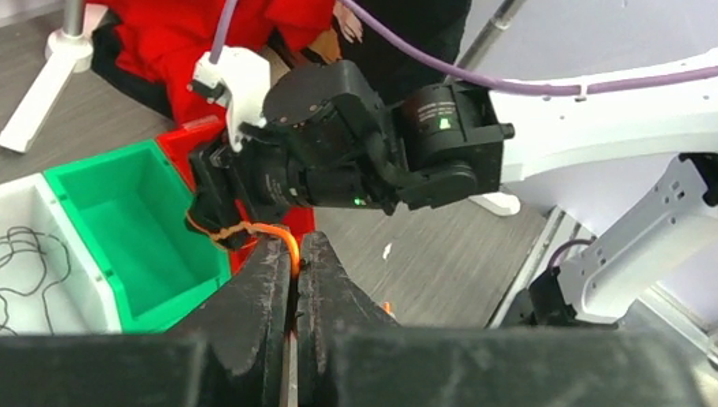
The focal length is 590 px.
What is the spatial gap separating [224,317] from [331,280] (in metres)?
0.024

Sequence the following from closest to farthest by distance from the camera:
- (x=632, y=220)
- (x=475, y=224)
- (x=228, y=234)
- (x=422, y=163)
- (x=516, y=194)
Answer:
(x=422, y=163), (x=228, y=234), (x=632, y=220), (x=475, y=224), (x=516, y=194)

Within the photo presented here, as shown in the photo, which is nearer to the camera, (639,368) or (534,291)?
(639,368)

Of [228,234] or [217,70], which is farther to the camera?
[228,234]

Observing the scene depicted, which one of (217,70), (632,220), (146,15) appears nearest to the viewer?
(217,70)

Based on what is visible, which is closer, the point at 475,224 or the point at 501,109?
the point at 501,109

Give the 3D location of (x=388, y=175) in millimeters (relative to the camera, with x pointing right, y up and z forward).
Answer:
(19, 20, 412)

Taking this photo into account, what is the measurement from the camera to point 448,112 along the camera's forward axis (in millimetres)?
415

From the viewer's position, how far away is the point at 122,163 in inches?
23.16

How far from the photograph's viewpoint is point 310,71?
0.399m

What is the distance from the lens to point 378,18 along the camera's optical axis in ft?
2.005

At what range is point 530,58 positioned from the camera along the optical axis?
876mm

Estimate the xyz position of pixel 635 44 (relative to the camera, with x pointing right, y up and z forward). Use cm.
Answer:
(36.1, 21.0, 79.9)

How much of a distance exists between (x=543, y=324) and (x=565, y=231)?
0.323 metres

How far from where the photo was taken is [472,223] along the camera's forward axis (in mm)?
876

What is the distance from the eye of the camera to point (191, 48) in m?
0.748

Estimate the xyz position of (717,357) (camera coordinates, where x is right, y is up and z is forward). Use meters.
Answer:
(0.512, -0.219, 0.914)

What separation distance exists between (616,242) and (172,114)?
507 millimetres

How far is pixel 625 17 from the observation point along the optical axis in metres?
0.787

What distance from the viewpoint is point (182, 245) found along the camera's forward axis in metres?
0.617

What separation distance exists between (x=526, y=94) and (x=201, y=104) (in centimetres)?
43.5

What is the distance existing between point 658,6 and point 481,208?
0.351 metres

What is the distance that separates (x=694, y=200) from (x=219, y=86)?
0.389 meters
